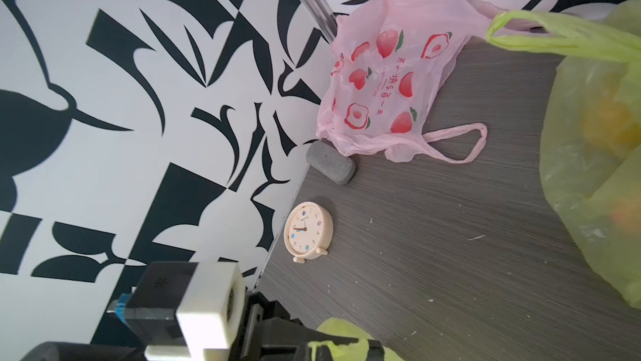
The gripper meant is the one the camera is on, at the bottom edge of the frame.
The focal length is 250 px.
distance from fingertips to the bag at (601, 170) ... 0.373 metres
